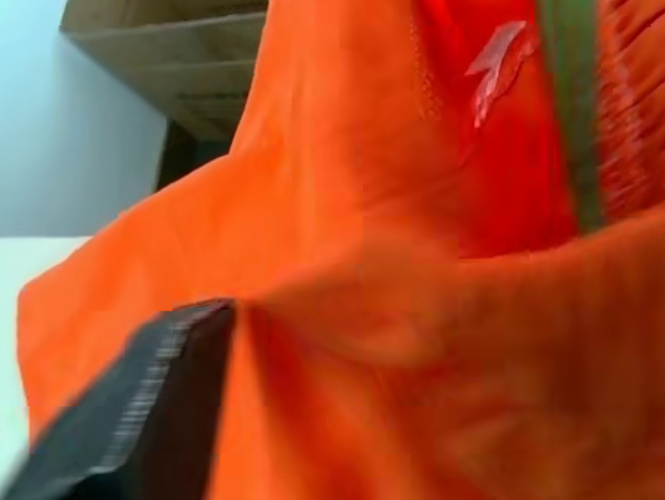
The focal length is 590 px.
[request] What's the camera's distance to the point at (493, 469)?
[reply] 7.5 centimetres
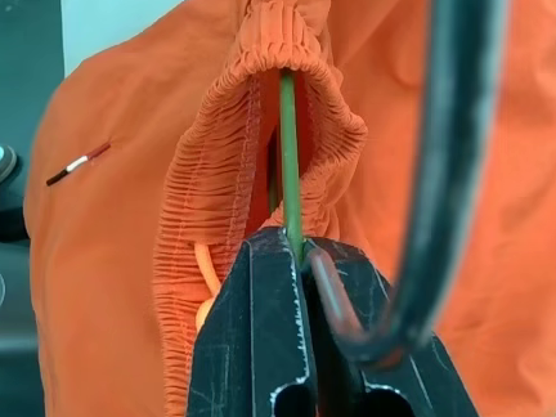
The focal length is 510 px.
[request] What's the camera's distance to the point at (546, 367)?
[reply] 20.3 centimetres
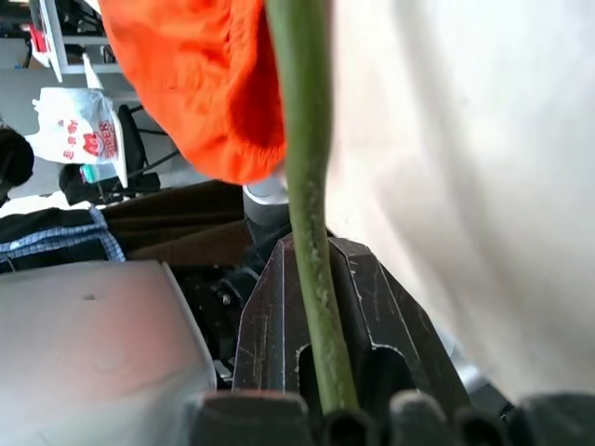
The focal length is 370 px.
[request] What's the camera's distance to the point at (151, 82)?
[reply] 22.8 centimetres
